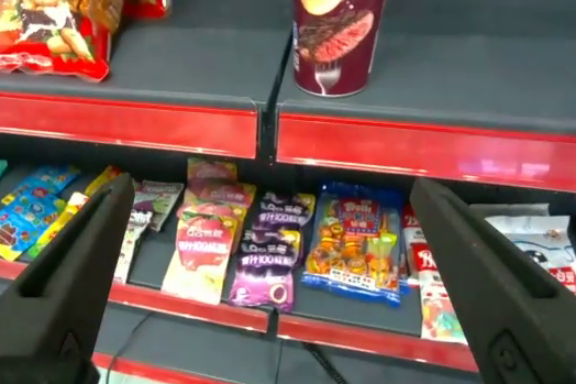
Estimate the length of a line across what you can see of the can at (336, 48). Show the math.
Actual size ≈ 6.1 cm
Edges: (294, 48), (374, 48)
Size in the image = 374 - 294 = 80 px
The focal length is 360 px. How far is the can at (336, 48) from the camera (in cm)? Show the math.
Distance from the camera = focal length * actual size / size in the image = 360 * 6.1 / 80 = 27.4 cm
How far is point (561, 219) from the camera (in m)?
0.602
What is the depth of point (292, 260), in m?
0.638
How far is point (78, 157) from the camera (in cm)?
86.6
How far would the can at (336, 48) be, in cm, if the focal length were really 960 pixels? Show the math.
Distance from the camera = focal length * actual size / size in the image = 960 * 6.1 / 80 = 73.2 cm
